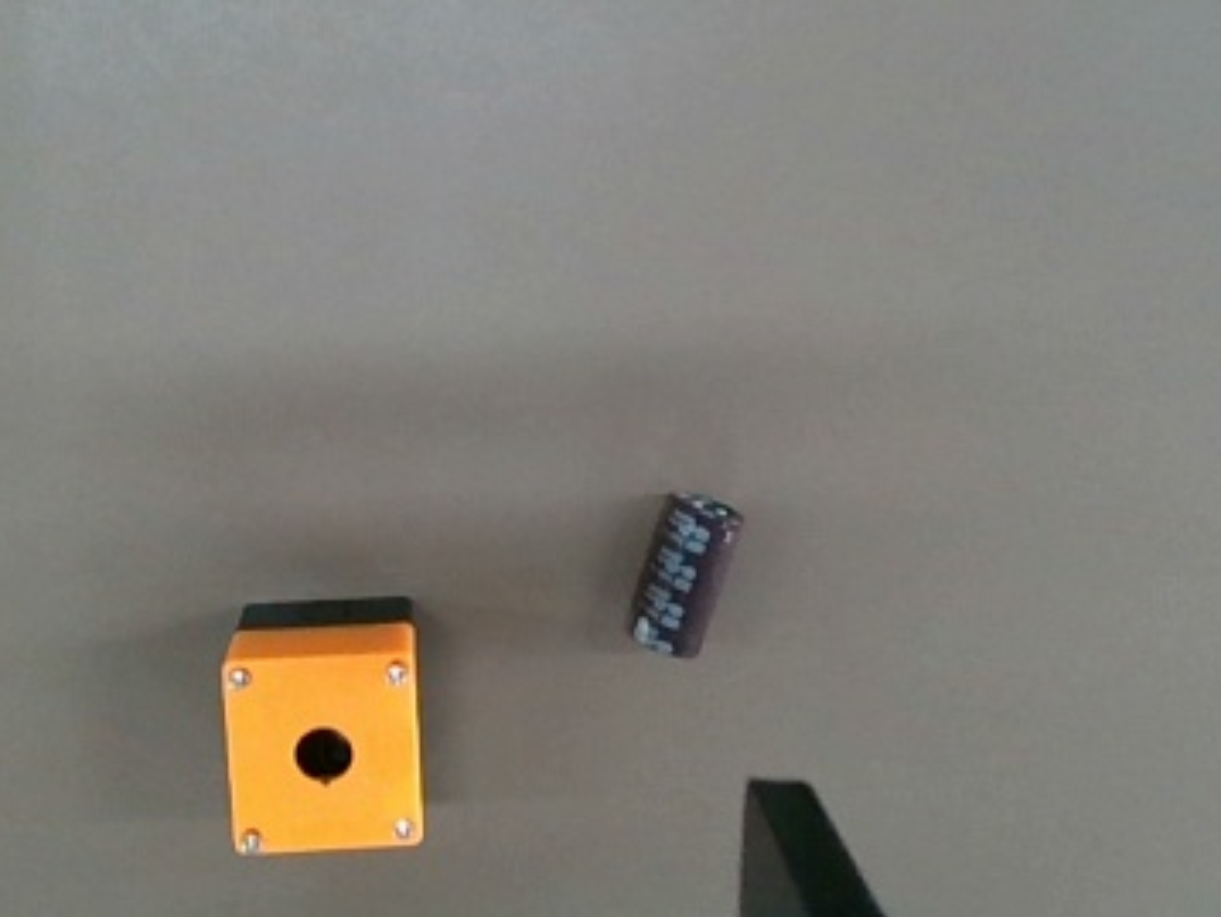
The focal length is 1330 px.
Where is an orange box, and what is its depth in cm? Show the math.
Position in the image: (322, 669)
Endpoints: (316, 601), (328, 849)
Size in the image = √((328 - 316)² + (849 - 601)²) = 248 px
True size ≈ 9.6 cm
Distance from the camera = focal length × true size / size in the image = 1330 × 9.6 / 248 = 51.5 cm
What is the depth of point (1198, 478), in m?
0.562
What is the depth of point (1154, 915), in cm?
59.2
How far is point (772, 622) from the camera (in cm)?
56.3
